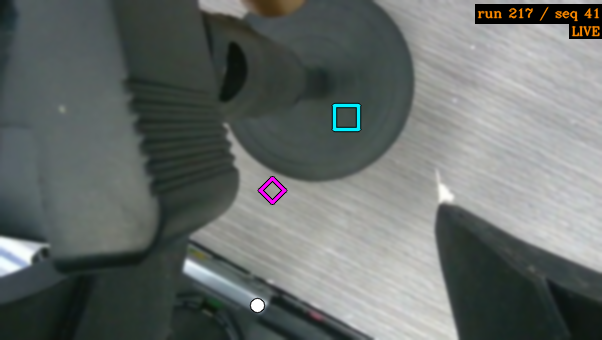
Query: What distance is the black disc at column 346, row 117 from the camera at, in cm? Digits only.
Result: 25.9
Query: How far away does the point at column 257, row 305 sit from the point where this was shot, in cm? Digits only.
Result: 28.6
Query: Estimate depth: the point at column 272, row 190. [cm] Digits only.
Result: 27.8
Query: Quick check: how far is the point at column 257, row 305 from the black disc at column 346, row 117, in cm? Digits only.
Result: 12.7
